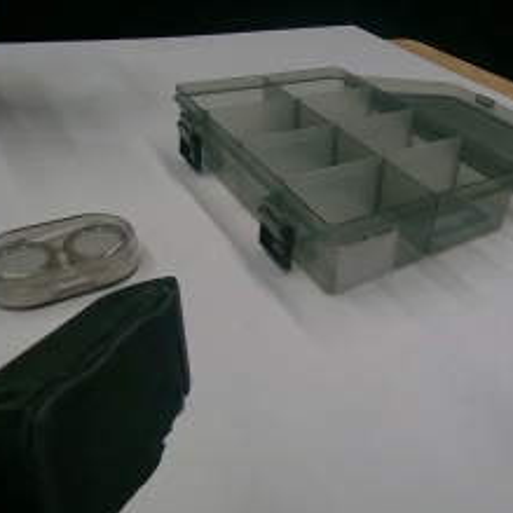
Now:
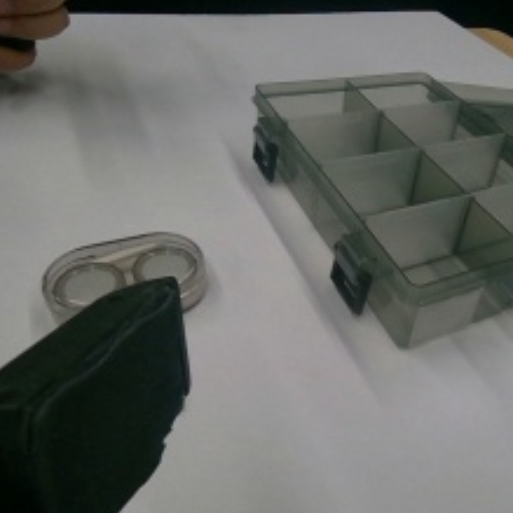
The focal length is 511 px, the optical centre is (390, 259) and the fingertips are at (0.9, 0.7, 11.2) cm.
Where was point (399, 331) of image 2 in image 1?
[325, 278]
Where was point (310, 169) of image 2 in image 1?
[232, 148]
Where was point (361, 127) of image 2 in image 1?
[281, 114]
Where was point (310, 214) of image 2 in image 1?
[238, 195]
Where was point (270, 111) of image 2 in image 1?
[192, 105]
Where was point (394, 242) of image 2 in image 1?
[315, 200]
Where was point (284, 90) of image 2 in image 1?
[205, 89]
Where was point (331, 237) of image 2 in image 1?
[256, 206]
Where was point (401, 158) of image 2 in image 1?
[318, 133]
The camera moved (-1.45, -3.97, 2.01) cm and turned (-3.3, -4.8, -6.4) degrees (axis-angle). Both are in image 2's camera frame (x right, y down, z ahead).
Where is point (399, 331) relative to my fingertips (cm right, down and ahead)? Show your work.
Same point in image 1: (325, 278)
Lens distortion: small
With the camera's turn undone = (325, 278) rotated by (3.3, 4.8, 6.4) degrees = (368, 244)
Shift in y = 244 - 331 = -87 px
Pixels from centre = 244 - 259 = -15 px
Depth = (focal length * move down - pixels from centre * move ahead) / shift = (511 * (-3.97) - (-15) * 2.01) / (-87) = (-2028.67 - (-30.15)) / (-87) = -1998.52 / (-87) = 23.0 cm
Right of the camera = (x - centre x) * depth / focal length = (399 - 390) * 23.0 / 511 = 0.4 cm
Down from the camera = (y - centre y) * depth / focal length = (331 - 259) * 23.0 / 511 = 3.2 cm
From the fingertips = (right, down, depth) - fingertips = (0.4, 3.2, 23.0) - (0.9, 0.7, 11.2) = (-0.5, 2.5, 11.8) cm
Is that point where the fingertips would close? no
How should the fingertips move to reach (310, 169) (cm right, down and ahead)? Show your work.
Same point in image 1: (232, 148)
Lens distortion: small
With the camera's turn undone = (232, 148) rotated by (3.3, 4.8, 6.4) degrees = (291, 105)
Shift in y = 105 - 169 = -64 px
Pixels from centre = 105 - 259 = -154 px
Depth = (focal length * move down - pixels from centre * move ahead) / shift = (511 * (-3.97) - (-154) * 2.01) / (-64) = (-2028.67 - (-309.54)) / (-64) = -1719.13 / (-64) = 26.9 cm
Right of the camera = (x - centre x) * depth / focal length = (310 - 390) * 26.9 / 511 = -4.2 cm
Down from the camera = (y - centre y) * depth / focal length = (169 - 259) * 26.9 / 511 = -4.7 cm
From the fingertips = (right, down, depth) - fingertips = (-4.2, -4.7, 26.9) - (0.9, 0.7, 11.2) = (-5.1, -5.4, 15.7) cm
Is that point where the fingertips would close? no
